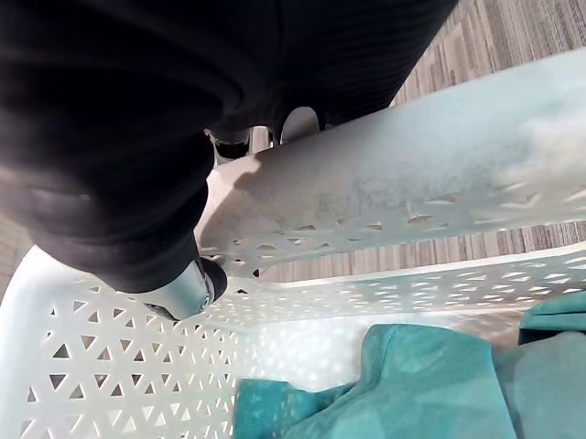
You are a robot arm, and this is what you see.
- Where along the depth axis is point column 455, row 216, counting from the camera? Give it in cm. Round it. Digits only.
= 8
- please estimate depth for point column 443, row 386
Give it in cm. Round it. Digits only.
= 15
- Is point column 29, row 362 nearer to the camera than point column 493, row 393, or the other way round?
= point column 29, row 362
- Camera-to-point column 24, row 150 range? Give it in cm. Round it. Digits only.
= 4
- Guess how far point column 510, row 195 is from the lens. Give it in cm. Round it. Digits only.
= 7
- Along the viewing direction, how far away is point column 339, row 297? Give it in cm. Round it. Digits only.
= 21
